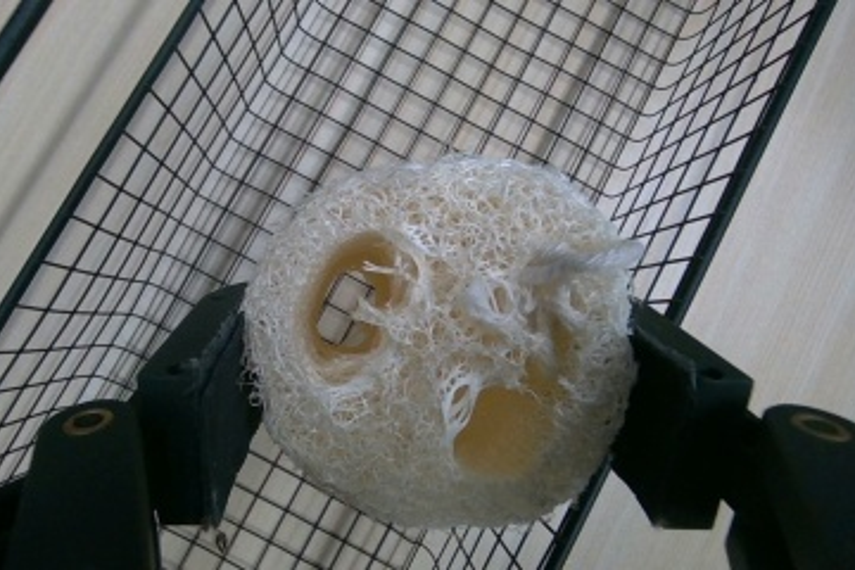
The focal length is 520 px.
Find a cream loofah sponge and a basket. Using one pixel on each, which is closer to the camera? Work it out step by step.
Cream loofah sponge: pixel (445, 419), depth ≈ 7.7 cm
Basket: pixel (298, 91), depth ≈ 20.8 cm
Comparison: 7.7 < 20.8
Closer: cream loofah sponge
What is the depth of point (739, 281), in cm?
21.3
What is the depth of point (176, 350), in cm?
7.4
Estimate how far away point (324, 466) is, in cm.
8.0
